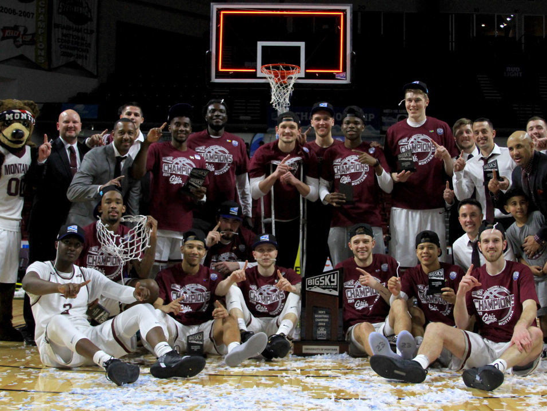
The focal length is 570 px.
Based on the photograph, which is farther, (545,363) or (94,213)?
(94,213)

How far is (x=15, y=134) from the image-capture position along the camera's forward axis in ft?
19.8

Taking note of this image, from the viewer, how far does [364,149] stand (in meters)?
6.36

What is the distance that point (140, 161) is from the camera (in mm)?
5914

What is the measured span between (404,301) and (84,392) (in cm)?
278

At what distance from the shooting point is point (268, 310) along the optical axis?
572 cm

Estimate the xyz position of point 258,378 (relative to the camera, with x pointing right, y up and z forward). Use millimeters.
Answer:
(-117, -1321, 4389)

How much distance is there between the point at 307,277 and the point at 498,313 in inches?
68.6

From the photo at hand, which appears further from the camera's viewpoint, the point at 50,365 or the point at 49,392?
the point at 50,365

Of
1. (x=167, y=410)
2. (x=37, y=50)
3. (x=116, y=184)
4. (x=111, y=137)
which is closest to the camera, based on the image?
(x=167, y=410)

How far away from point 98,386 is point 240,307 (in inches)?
64.1

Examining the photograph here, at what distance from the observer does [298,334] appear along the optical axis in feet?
19.4

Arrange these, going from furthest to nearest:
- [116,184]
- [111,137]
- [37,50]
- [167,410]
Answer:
1. [37,50]
2. [111,137]
3. [116,184]
4. [167,410]

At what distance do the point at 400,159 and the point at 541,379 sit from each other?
2487 mm

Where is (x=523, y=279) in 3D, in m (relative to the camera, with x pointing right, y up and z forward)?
(2.04, -0.60, 4.54)

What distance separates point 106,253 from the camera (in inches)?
216

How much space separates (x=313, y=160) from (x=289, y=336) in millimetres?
2048

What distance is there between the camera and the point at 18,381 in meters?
4.30

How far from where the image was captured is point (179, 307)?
5.07m

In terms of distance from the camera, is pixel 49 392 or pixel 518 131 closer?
pixel 49 392

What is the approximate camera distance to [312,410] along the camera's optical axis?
3.45 m

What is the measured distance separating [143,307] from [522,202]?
3707mm

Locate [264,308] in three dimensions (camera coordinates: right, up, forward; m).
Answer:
(-0.08, -1.03, 5.71)
